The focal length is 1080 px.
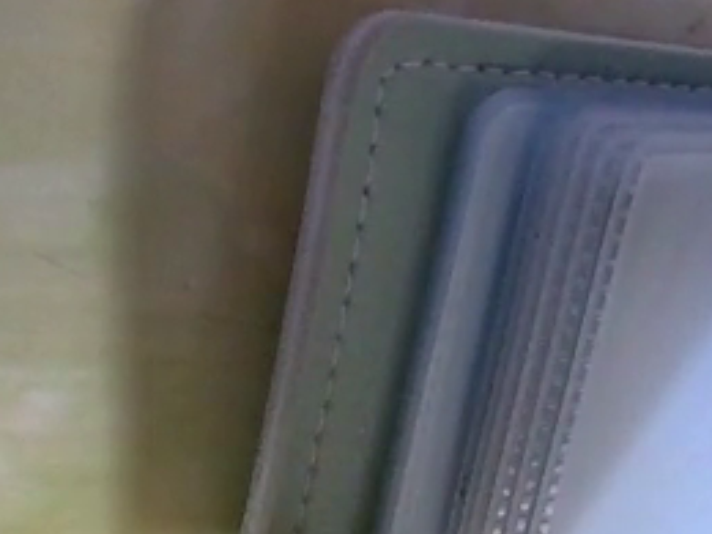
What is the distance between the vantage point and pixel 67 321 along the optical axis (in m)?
0.079

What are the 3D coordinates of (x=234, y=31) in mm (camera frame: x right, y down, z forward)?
(-9, -17, 78)

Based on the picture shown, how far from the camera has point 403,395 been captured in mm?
91

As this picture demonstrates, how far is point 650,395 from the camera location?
3.83 inches

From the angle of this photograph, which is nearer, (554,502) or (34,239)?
(34,239)

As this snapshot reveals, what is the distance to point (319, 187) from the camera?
0.082 m

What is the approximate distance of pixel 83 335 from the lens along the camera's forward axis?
0.262 ft

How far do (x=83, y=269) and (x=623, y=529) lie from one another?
0.056 m

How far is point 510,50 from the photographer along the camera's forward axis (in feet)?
0.285

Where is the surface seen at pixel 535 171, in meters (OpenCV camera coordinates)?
(0.014, -0.007, 0.085)

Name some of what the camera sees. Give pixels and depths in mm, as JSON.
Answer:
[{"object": "open slate grey-blue bifold wallet", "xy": [699, 387], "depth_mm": 101}]

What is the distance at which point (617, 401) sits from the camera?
95 millimetres

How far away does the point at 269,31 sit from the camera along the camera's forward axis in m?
0.080

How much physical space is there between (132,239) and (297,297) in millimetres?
14

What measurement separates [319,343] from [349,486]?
0.014 meters
